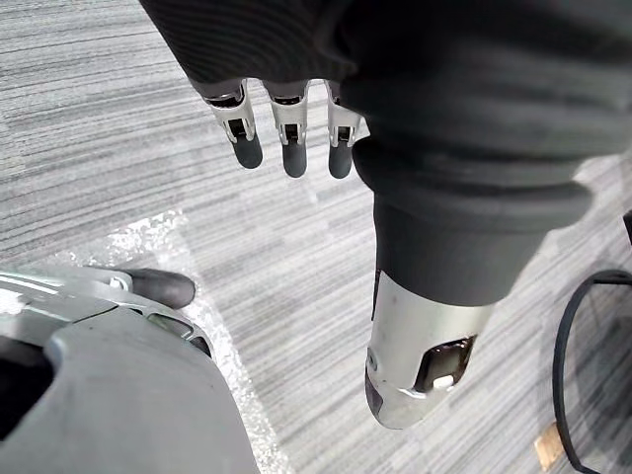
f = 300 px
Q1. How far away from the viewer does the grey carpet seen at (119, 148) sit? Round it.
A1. 49 centimetres

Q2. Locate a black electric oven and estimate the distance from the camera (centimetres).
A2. no black electric oven in view

